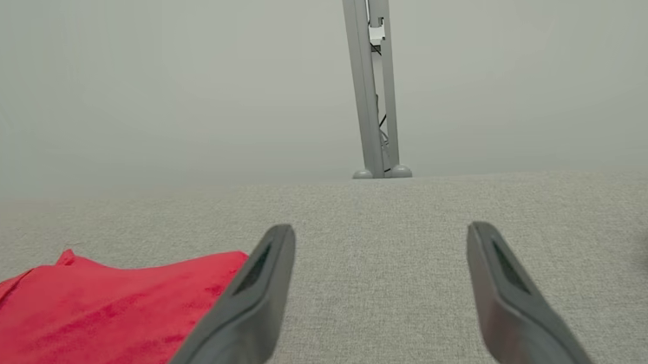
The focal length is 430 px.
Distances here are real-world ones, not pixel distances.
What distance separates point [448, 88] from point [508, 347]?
~69.7 cm
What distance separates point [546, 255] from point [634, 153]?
~53.2 cm
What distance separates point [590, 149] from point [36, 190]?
~112.5 cm
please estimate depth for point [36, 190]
~99.4 cm
